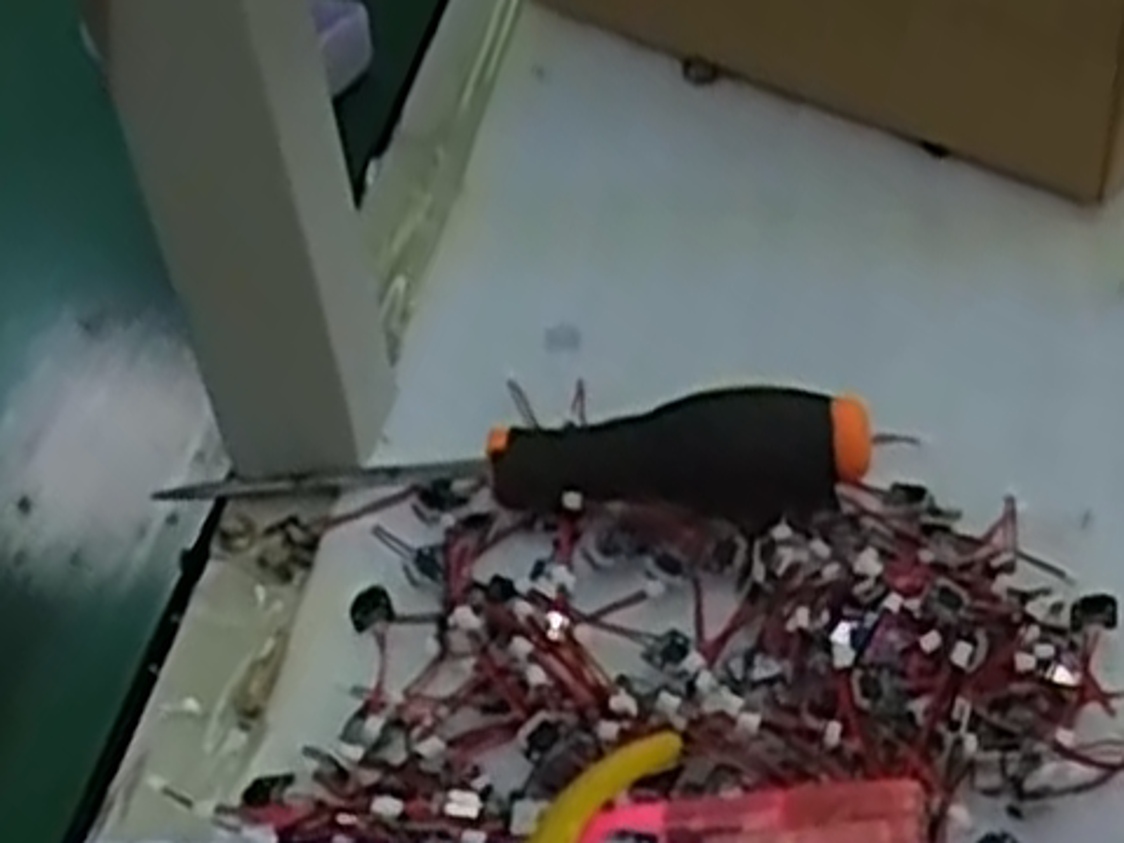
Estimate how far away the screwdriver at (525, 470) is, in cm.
46.7
